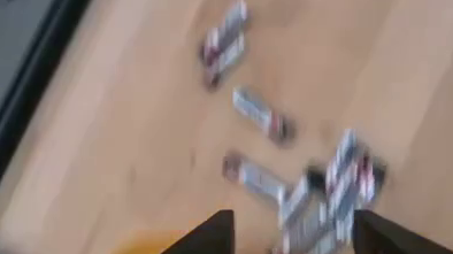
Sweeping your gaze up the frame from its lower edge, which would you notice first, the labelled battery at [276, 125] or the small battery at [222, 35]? the labelled battery
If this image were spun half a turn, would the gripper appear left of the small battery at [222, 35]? yes
